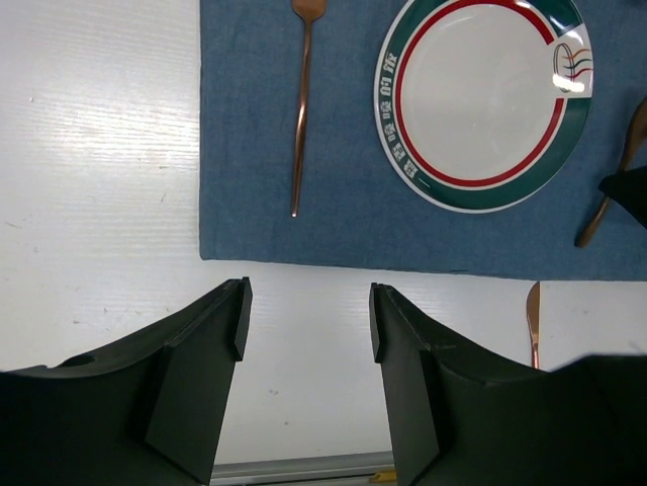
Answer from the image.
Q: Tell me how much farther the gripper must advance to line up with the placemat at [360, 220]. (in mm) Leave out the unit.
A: 163
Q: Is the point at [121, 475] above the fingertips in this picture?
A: no
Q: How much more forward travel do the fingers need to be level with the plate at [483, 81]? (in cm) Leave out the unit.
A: 24.7
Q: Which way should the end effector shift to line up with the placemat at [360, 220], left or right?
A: right
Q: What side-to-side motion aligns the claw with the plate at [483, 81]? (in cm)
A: right by 14.3
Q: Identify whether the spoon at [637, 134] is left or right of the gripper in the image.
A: right
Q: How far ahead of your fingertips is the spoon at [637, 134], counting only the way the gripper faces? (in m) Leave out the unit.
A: 0.242
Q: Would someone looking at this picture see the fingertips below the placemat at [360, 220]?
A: yes
